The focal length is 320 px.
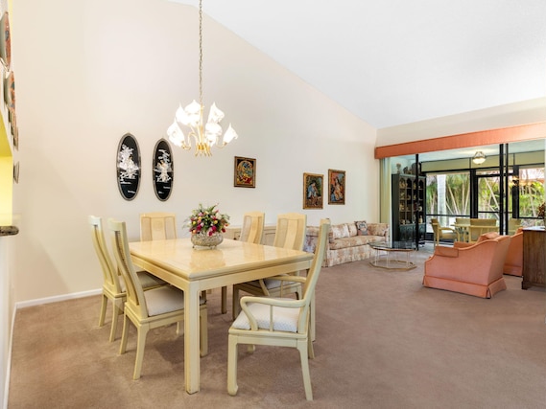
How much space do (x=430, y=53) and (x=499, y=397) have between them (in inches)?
181

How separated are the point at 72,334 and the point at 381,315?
303cm

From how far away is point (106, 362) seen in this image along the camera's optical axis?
2393 mm

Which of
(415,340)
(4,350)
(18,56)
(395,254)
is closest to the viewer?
(4,350)

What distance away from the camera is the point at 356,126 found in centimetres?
750

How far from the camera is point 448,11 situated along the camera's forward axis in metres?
3.94

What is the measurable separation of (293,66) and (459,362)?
5.32m

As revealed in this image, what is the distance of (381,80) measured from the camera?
5762mm

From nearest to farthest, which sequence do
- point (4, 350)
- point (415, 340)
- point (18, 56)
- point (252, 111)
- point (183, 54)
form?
1. point (4, 350)
2. point (415, 340)
3. point (18, 56)
4. point (183, 54)
5. point (252, 111)

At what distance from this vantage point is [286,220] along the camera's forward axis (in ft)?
11.9

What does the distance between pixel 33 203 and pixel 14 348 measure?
1716 millimetres

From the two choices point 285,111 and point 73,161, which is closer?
point 73,161

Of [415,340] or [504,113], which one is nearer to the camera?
[415,340]

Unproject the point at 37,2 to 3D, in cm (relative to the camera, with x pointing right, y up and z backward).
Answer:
(-273, 235, -369)

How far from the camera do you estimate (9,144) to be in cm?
216

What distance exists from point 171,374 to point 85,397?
0.51 meters

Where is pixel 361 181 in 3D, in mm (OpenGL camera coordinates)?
(2144, 560, -7652)

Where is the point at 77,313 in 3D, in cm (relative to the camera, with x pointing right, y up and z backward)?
(-211, -118, -343)

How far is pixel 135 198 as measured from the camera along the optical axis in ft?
14.3

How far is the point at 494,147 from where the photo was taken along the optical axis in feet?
22.4

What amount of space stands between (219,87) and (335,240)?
3.45 metres

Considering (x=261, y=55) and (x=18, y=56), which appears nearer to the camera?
(x=18, y=56)

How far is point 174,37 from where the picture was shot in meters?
4.66
